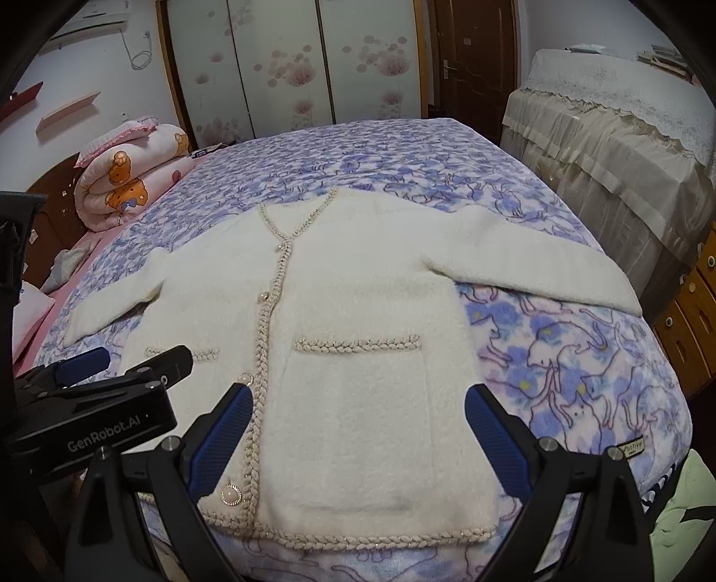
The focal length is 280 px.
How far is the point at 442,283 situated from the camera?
36.7cm

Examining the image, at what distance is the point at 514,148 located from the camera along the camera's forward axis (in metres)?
1.344

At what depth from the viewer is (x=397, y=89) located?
1.581 m

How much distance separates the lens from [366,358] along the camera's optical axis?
291 mm

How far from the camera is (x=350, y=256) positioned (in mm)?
428

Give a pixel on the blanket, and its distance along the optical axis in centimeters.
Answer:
[582,357], 25.8 centimeters

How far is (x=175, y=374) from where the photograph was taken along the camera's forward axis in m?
0.119

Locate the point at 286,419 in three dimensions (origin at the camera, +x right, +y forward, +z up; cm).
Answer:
(-7.4, 25.5, -11.3)

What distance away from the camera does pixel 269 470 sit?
222mm

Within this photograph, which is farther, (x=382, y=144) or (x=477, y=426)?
(x=382, y=144)

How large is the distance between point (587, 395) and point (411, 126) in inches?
51.16

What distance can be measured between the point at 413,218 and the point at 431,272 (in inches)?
5.59

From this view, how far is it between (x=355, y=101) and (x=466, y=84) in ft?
4.003

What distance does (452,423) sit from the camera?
23.6 cm

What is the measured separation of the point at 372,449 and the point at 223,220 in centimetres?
63.3

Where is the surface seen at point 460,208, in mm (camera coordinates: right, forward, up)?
(205, 503, 202)

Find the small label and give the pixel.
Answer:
[631,447]

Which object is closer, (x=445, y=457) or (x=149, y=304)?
(x=445, y=457)

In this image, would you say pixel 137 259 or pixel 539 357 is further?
pixel 137 259
